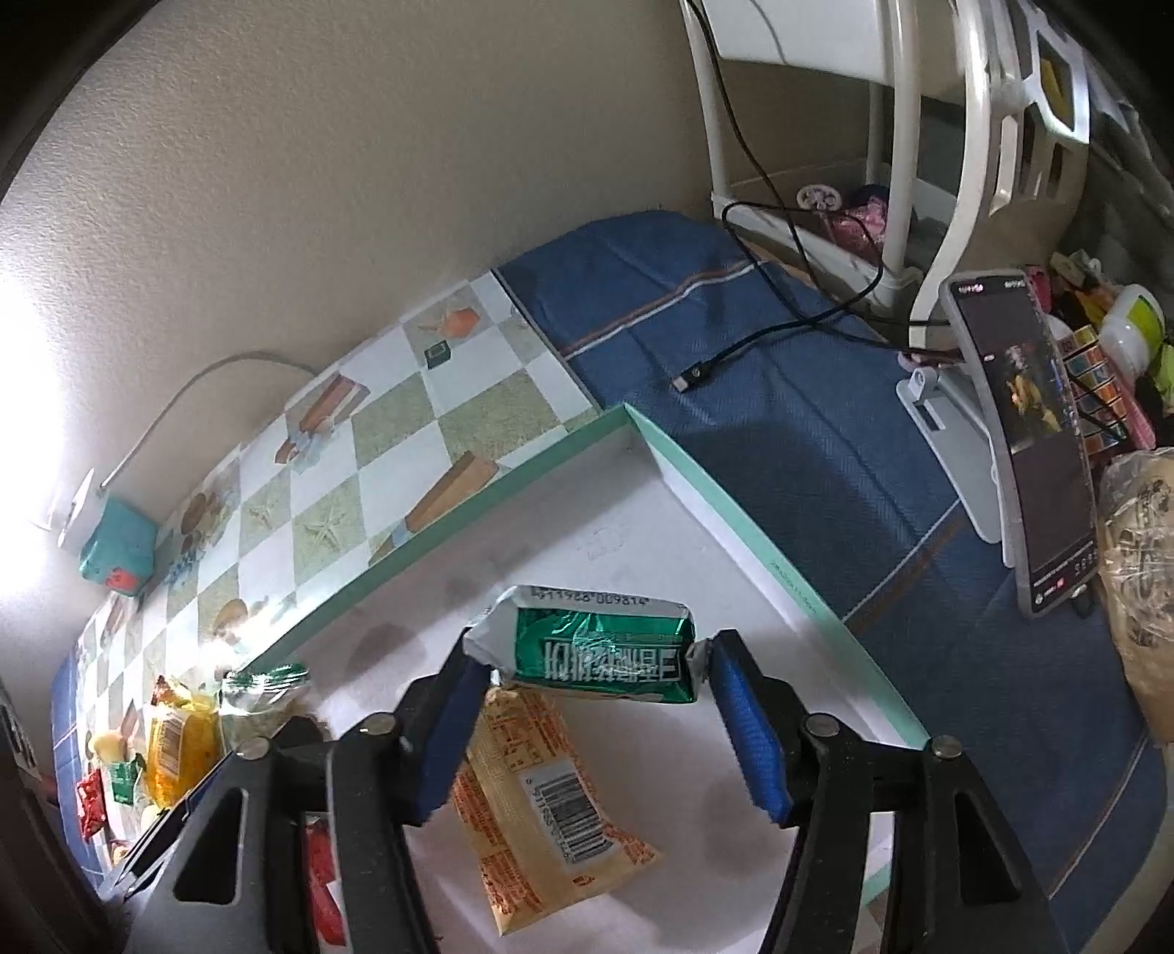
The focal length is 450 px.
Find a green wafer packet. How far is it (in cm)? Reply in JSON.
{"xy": [580, 641], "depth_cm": 10.9}
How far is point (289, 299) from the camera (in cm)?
28.9
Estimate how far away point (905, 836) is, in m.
0.05
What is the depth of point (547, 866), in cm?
11.6
